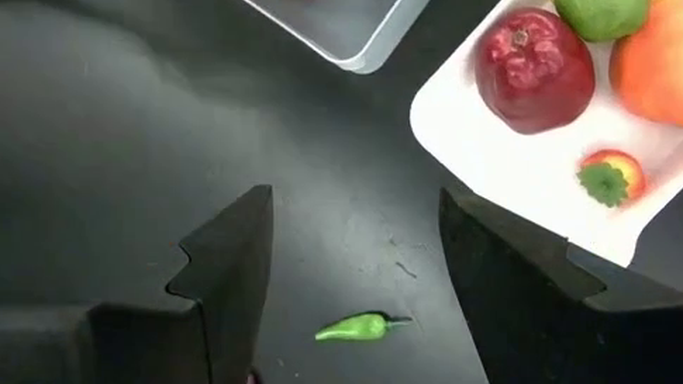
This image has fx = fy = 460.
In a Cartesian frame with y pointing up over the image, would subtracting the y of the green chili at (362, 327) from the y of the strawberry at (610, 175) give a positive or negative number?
positive
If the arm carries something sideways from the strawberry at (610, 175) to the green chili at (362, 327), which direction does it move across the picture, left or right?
left
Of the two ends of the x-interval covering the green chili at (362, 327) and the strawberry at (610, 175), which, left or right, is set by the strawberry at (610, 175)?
right
